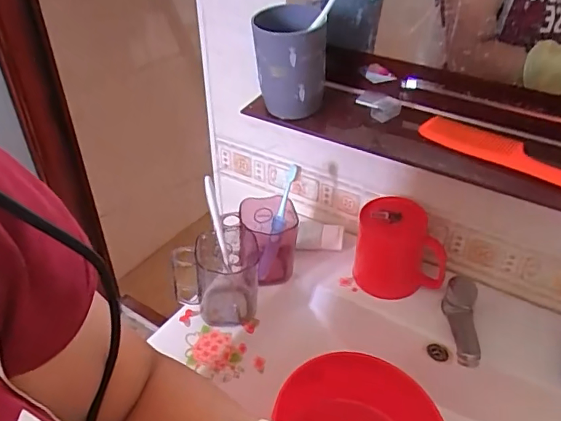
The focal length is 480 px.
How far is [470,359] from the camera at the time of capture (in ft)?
1.728

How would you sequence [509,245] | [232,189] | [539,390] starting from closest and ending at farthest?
[539,390]
[509,245]
[232,189]

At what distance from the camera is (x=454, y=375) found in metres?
0.597

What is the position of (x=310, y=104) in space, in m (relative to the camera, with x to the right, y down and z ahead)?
(0.036, -0.126, 0.575)

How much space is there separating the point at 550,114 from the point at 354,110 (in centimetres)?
22.8

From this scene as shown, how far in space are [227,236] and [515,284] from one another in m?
0.386

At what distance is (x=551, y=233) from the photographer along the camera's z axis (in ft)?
1.857

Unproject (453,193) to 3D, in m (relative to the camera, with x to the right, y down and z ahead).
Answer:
(0.219, -0.022, 0.605)

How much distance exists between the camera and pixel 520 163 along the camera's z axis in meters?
0.503

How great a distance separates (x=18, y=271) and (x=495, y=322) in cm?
59.0

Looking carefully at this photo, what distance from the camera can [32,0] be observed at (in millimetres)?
1136

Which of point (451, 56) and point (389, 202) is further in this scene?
point (389, 202)

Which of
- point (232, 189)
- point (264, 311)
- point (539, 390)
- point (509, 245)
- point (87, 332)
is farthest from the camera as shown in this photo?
point (232, 189)

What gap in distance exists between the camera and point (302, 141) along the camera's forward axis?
701 millimetres

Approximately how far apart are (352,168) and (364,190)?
0.128 ft

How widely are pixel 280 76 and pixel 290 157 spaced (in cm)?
20.9

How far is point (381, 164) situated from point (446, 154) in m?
0.125

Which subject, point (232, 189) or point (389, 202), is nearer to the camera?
point (389, 202)

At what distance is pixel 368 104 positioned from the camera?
59.1 cm

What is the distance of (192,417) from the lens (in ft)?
1.067

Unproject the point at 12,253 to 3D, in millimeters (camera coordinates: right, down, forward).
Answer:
(-109, 18, 203)

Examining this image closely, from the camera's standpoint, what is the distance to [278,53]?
517 millimetres

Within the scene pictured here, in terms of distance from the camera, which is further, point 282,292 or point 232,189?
point 232,189
